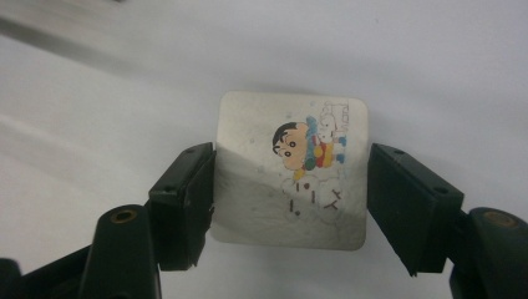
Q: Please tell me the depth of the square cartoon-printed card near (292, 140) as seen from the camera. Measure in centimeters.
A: 9 centimeters
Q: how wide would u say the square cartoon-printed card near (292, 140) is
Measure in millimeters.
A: 48 millimeters
